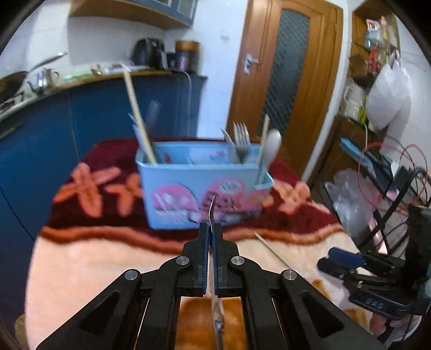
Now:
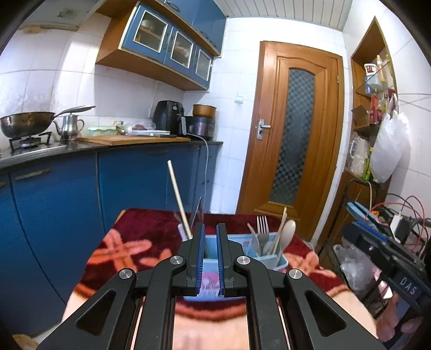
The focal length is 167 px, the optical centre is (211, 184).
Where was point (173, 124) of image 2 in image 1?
[152, 59]
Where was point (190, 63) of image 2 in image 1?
[171, 2]
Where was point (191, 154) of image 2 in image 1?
[172, 87]
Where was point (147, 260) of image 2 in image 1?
[114, 188]
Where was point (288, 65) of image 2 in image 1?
[280, 5]
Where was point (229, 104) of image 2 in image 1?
[215, 39]
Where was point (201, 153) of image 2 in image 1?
[184, 86]
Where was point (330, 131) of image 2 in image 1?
[324, 73]
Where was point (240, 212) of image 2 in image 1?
hidden
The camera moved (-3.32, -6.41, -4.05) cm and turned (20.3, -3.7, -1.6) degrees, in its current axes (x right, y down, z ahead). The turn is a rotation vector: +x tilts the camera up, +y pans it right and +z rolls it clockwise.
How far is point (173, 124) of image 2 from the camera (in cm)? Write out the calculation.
Same point in image 1: (152, 59)
Lens distortion: too large to triangulate
Depth ~ 117.5 cm
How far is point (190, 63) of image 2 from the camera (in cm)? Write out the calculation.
Same point in image 1: (171, 2)
Lens distortion: too large to triangulate
Depth ~ 112.2 cm
